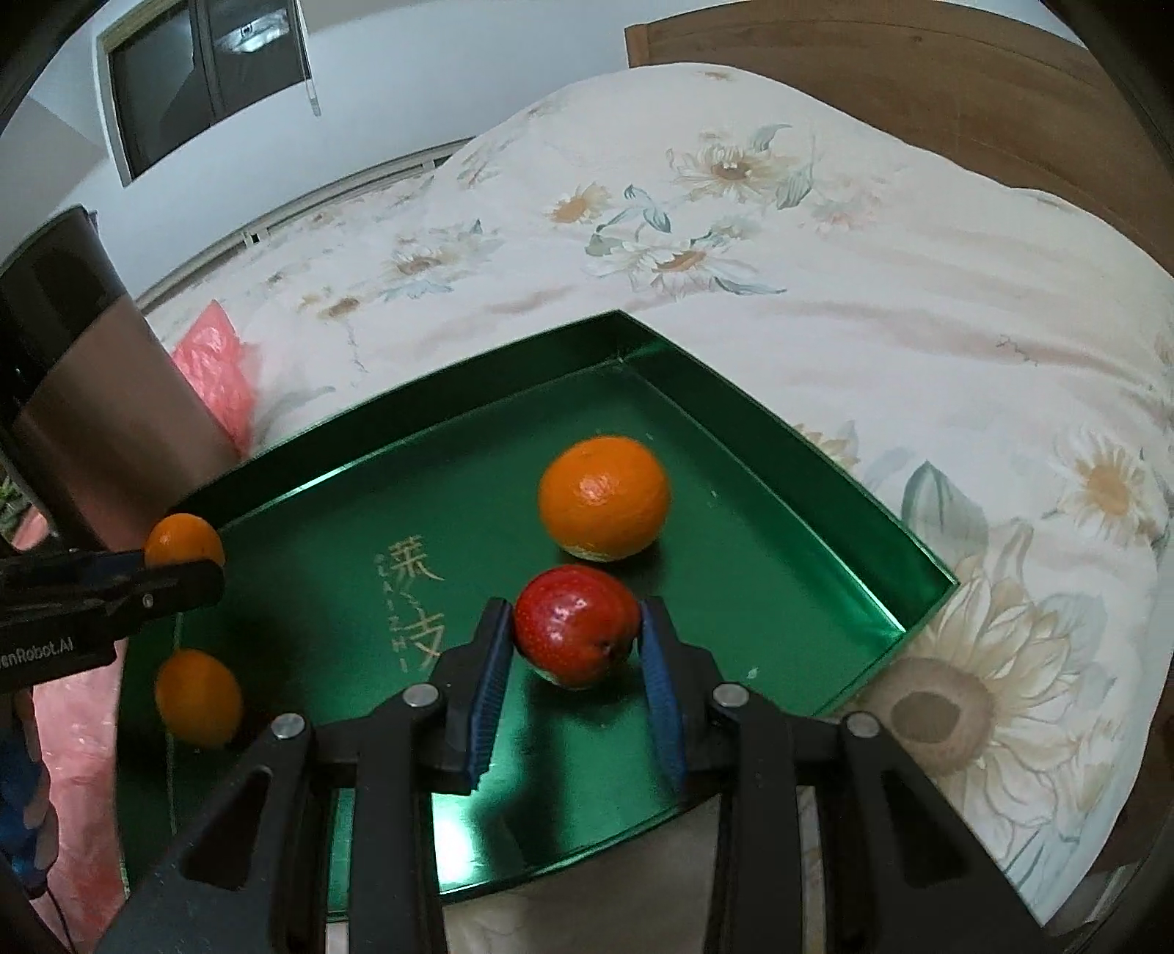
<question>Is the red strawberry-like fruit near <577, 621> small enough across to fit a 6 centimetres opening?</question>
<answer>Yes.</answer>
<question>In the real world, how wide is the orange near <605, 494>? Round it. Answer in a sentence.</question>
<answer>The span of the orange near <605, 494> from edge to edge is 4 centimetres.</answer>
<question>Determine whether the green tray near <373, 534> or the orange near <605, 494> is closer to the camera. Answer in a sentence.</question>
<answer>For the green tray near <373, 534> versus the orange near <605, 494>, closer to the camera is the orange.</answer>
<question>Could you estimate how far the flowered bedspread near <723, 240> is from the camera? Round it. Answer in a sentence.</question>
<answer>The estimated depth of the flowered bedspread near <723, 240> from the camera is 34 centimetres.</answer>
